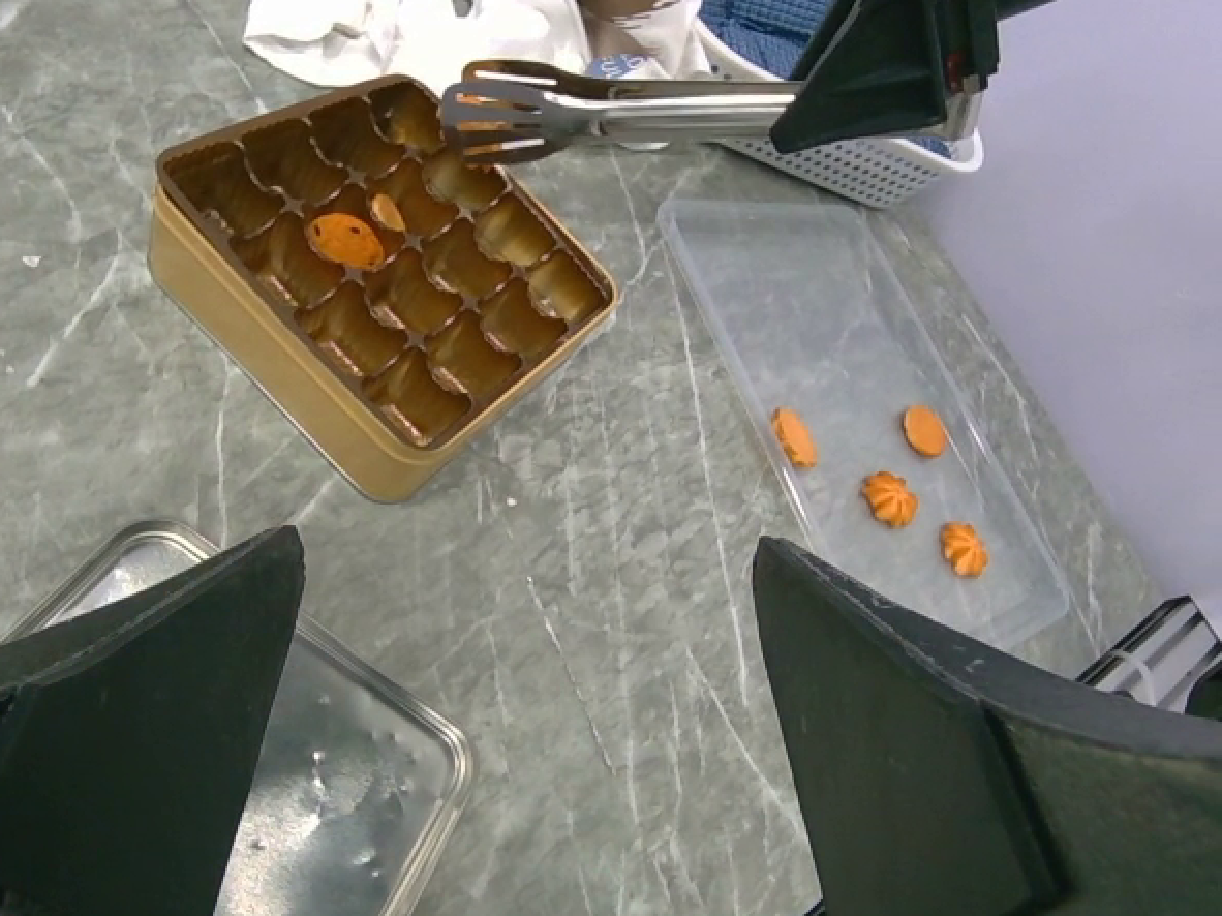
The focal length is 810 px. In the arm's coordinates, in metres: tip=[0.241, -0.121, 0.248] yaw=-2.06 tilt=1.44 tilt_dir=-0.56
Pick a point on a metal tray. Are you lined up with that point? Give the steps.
Metal tray: at (356, 784)
Spot straight below the gripper: (280, 759)
Error right in the image ≈ 0.033 m
Error up in the image ≈ -0.007 m
Image right, in the arm's axes = (cos(yaw), sin(yaw)) = (cos(-2.06), sin(-2.06)) = (-0.470, -0.883)
Image up, in the arm's axes = (-sin(yaw), cos(yaw)) = (0.883, -0.470)
Move = error right · image right + error up · image up = 0.033 · (-0.470, -0.883) + (-0.007) · (0.883, -0.470) = (-0.022, -0.026) m
Goal = tip + move = (0.241, -0.121) + (-0.022, -0.026) = (0.219, -0.147) m
Length of the move = √((-0.022)² + (-0.026)²) = 0.034 m
Lined up (within 0.02 m)? 0.034 ≥ 0.02, so no
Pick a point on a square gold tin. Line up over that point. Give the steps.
Square gold tin: at (261, 358)
Spot straight below the gripper: (280, 759)
Error right in the image ≈ -0.044 m
Error up in the image ≈ 0.170 m
Image right, in the arm's axes = (cos(yaw), sin(yaw)) = (cos(-2.06), sin(-2.06)) = (-0.470, -0.883)
Image up, in the arm's axes = (-sin(yaw), cos(yaw)) = (0.883, -0.470)
Move = error right · image right + error up · image up = -0.044 · (-0.470, -0.883) + 0.170 · (0.883, -0.470) = (0.171, -0.041) m
Goal = tip + move = (0.241, -0.121) + (0.171, -0.041) = (0.412, -0.162) m
Length of the move = √(0.171² + (-0.041)²) = 0.176 m
Lined up before the move (within 0.02 m)? 0.176 ≥ 0.02, so no
